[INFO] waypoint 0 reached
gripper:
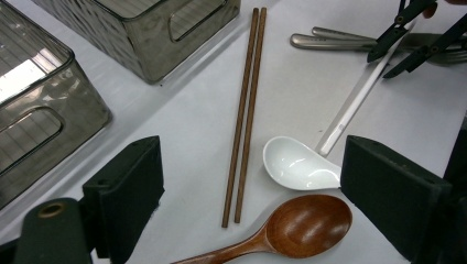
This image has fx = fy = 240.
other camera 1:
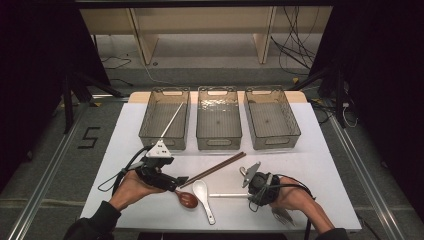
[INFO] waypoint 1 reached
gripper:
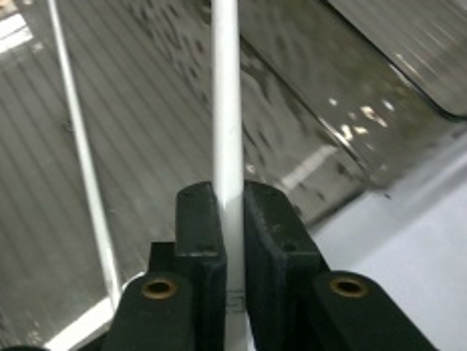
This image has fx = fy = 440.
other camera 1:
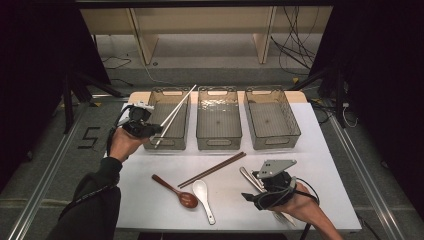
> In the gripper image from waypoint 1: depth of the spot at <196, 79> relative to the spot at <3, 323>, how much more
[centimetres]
The gap is 6.0 cm.
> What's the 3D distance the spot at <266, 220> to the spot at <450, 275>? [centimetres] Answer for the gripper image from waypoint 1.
About 18.4 cm, straight-line.
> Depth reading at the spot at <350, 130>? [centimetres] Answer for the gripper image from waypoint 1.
Its depth is about 23.4 cm.
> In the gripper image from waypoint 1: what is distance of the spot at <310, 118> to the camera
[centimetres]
Close to 17.6 cm.
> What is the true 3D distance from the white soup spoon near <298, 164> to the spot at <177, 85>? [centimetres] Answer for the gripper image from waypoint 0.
About 14.0 cm, straight-line.
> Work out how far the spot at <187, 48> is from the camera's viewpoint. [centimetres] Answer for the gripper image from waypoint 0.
It's roughly 24.5 cm from the lens.
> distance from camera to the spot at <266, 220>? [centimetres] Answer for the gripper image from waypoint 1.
It's roughly 8.9 cm from the lens.
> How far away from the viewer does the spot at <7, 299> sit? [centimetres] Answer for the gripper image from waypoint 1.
About 19.8 cm.
